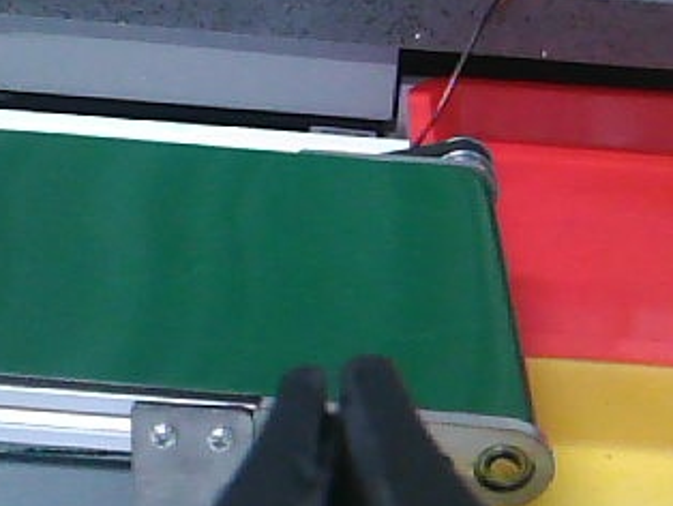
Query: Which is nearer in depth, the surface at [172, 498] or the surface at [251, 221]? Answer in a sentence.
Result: Of the surface at [172, 498] and the surface at [251, 221], the one in front from the camera's view is the surface at [172, 498].
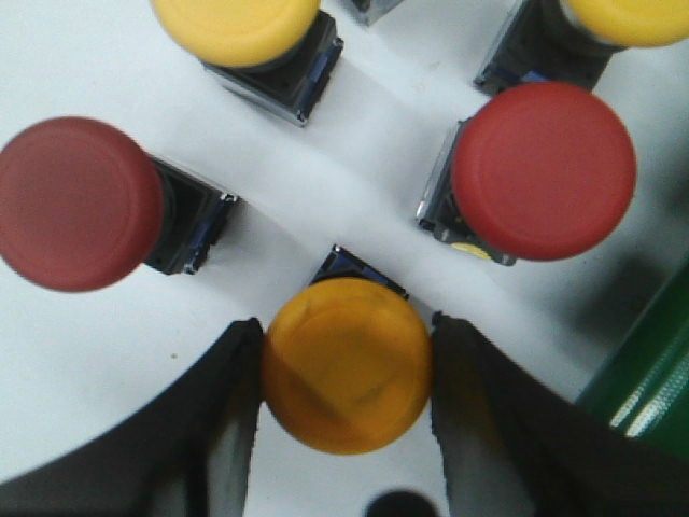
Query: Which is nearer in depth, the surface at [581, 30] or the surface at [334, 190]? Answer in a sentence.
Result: Of the surface at [581, 30] and the surface at [334, 190], the one in front from the camera's view is the surface at [581, 30].
